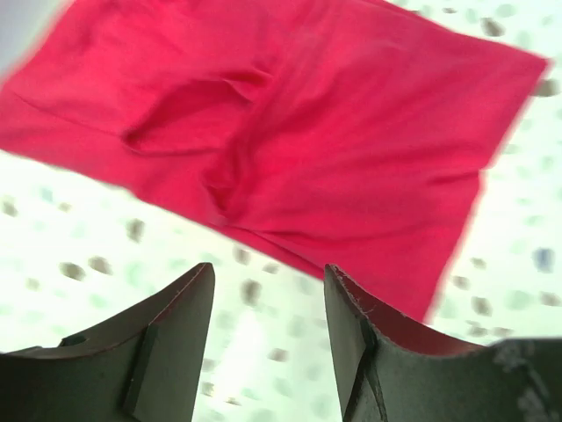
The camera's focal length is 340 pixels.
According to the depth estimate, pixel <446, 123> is 26.2 cm from the camera.
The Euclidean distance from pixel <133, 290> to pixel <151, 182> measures 8.8 cm.
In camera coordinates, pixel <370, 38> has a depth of 28.3 cm.
